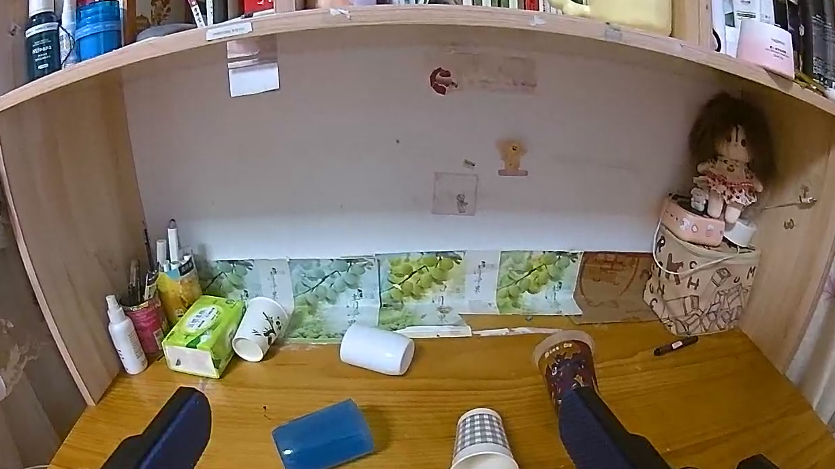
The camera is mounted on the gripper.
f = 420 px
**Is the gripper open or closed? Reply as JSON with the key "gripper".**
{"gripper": "open"}

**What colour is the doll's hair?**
The doll's hair is brown.

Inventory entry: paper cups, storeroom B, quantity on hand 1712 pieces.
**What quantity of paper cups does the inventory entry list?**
1712 pieces

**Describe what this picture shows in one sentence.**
A wooden desk with several cups lying or standing on it, a green tissue packet and pens on the left, a doll on a fabric basket on the right, and a shelf above.

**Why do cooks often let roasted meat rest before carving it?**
Resting helps the meat hold on to its juices when it is cut.

